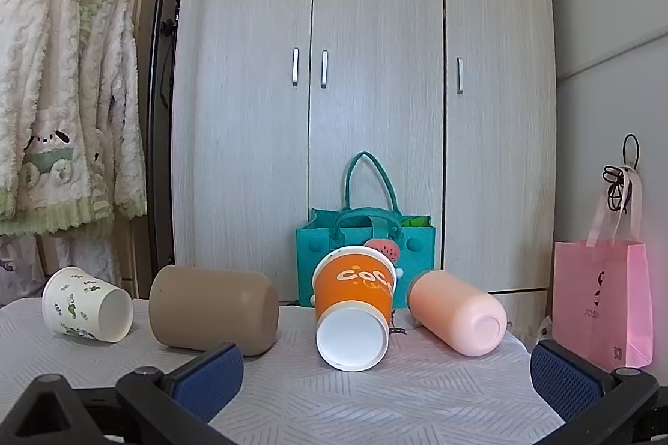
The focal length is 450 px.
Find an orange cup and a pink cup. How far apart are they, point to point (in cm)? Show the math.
Orange cup: at (354, 310), depth ≈ 34.9 cm
Pink cup: at (458, 311), depth ≈ 38.3 cm
Offset across the image ≈ 8.8 cm
Depth offset = 38.3 - 34.9 = 3.4 cm
Total distance = √(offset across the image² + depth offset²) = √(8.8² + 3.4²) = 9.4 cm
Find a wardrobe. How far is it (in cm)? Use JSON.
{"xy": [367, 65], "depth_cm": 107.0}
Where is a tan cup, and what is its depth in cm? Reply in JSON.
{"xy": [212, 308], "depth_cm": 35.3}
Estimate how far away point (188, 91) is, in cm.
99.4
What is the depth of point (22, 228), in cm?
64.6
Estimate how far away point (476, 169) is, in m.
1.167
